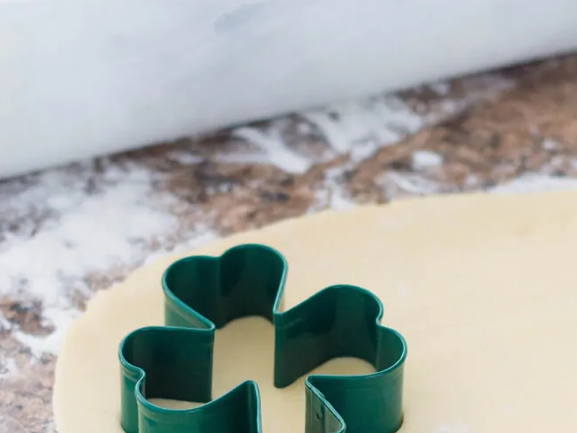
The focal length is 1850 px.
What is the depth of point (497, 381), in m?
0.50
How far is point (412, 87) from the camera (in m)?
0.60
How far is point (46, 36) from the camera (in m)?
0.54
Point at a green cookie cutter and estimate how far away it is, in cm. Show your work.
Location: (240, 406)
Edges: (119, 361), (401, 393)
Span in the image = sqrt((401 - 119)^2 + (393 - 361)^2) = 284 px
Physical span: about 7.4 cm
Distance from the camera = focal length * physical span / span in the image = 1850 * 7.4 / 284 = 48.2 cm
